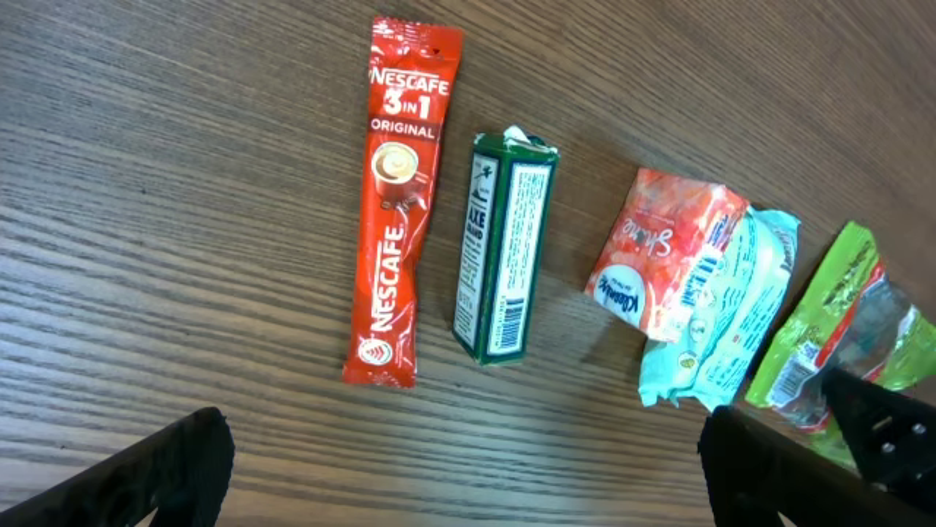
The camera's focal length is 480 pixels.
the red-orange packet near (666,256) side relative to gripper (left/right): right
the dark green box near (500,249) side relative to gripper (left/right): right
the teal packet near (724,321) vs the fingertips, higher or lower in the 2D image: higher
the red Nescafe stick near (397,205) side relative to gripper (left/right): left
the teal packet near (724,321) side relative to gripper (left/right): right
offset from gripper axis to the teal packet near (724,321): right by 0.140 meters, then down by 0.069 meters
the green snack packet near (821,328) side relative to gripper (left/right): right
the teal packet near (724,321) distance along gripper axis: 0.147 meters
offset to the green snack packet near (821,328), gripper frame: right by 0.245 meters, then down by 0.111 meters, then forward by 0.204 meters
